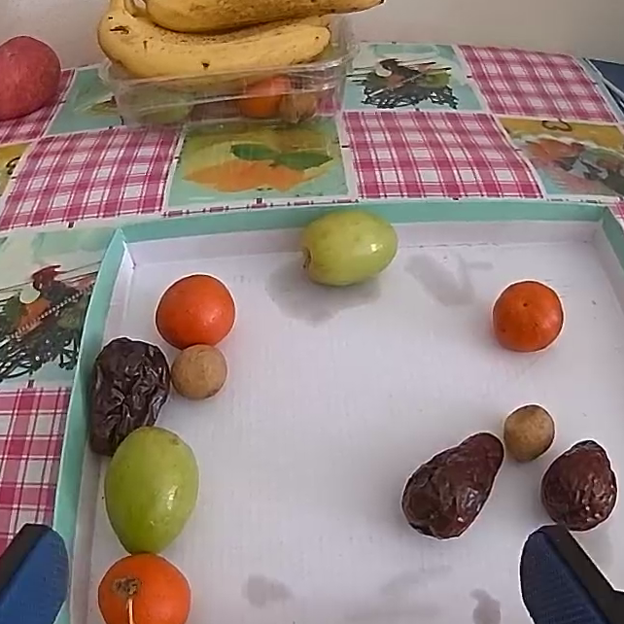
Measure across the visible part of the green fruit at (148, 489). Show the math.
Physical span ≈ 3.8 cm
Opposite edges: (104, 489), (197, 489)
Span in pixels = 197 - 104 = 93 px
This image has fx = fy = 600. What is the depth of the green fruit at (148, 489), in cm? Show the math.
Depth = focal length × physical span / span in pixels = 600 × 3.8 / 93 = 24.5 cm
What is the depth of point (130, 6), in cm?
37.8
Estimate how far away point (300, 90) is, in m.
0.38
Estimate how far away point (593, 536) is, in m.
0.23
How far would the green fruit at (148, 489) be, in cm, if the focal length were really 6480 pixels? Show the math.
Depth = focal length × physical span / span in pixels = 6480 × 3.8 / 93 = 264.8 cm
